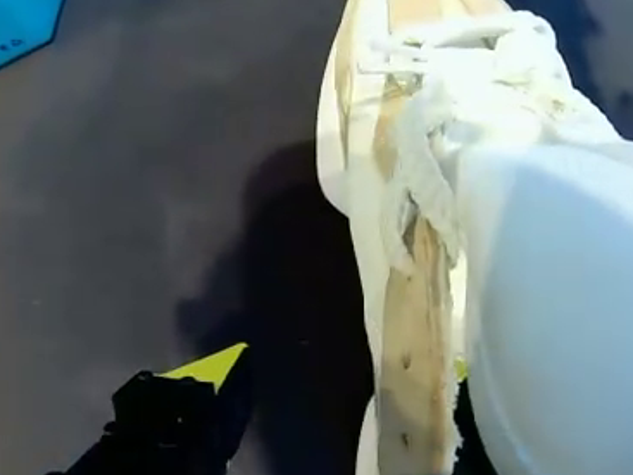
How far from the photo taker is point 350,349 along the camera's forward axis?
16.7cm

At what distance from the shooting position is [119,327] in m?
0.168

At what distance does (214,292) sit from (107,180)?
0.085m

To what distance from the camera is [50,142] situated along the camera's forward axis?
173 mm

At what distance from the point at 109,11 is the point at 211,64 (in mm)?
98

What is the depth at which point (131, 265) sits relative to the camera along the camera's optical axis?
0.170 metres

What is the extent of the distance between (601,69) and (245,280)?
10.30 inches

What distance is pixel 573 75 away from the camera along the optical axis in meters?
0.172

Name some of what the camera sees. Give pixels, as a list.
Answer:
- shoe [561, 289]

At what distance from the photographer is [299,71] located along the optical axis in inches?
6.82

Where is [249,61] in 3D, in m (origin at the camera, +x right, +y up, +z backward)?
(-0.036, 0.092, -0.174)

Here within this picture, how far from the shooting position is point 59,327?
0.168 m

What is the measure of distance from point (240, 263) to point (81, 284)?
3.70 inches

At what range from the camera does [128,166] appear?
0.172 metres

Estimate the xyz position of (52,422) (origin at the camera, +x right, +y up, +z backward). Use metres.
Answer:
(-0.168, -0.121, -0.165)
